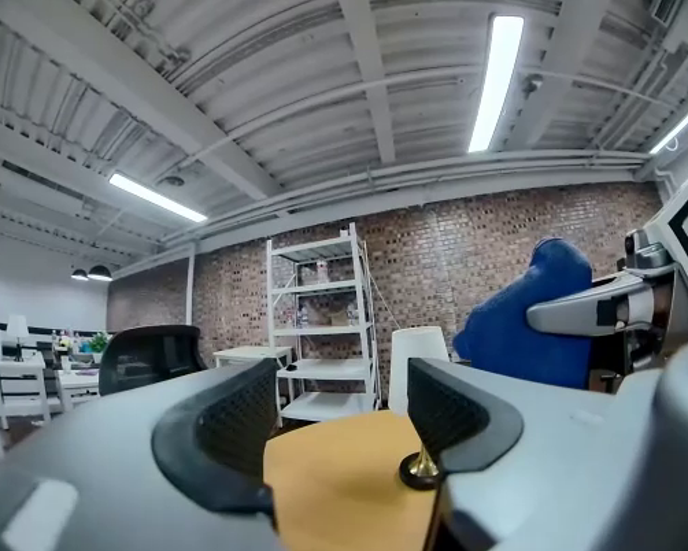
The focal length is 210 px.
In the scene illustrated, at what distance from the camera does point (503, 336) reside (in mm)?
158

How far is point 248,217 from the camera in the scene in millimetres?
2604

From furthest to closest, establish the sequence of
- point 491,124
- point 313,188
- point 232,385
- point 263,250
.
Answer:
1. point 263,250
2. point 313,188
3. point 491,124
4. point 232,385

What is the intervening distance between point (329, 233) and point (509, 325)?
2.603 meters

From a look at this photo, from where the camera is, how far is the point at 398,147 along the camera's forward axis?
2063 millimetres

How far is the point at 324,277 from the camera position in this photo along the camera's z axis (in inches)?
81.19

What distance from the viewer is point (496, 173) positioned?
1.930m

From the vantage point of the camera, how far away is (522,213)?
1.996 metres

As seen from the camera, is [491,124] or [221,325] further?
[221,325]

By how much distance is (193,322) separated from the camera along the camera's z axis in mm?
3120

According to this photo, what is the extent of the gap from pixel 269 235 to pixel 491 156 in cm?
296.8

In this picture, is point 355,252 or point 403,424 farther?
point 355,252

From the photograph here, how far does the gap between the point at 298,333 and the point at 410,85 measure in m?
2.463

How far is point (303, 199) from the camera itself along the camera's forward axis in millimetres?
2361

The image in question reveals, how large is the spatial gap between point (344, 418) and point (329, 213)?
2357mm

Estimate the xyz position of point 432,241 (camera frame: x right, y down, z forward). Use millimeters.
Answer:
(1040, -387, 2296)

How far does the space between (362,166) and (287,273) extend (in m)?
1.702

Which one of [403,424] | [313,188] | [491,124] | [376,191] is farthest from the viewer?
[376,191]

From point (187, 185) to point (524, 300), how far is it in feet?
10.705

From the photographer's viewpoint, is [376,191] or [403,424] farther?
[376,191]

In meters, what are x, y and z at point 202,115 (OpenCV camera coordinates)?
(-1.248, -1.382, 1.290)

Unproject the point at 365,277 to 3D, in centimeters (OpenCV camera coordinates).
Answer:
(24.5, 2.4, 236.4)

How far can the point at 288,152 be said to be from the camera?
6.753 feet
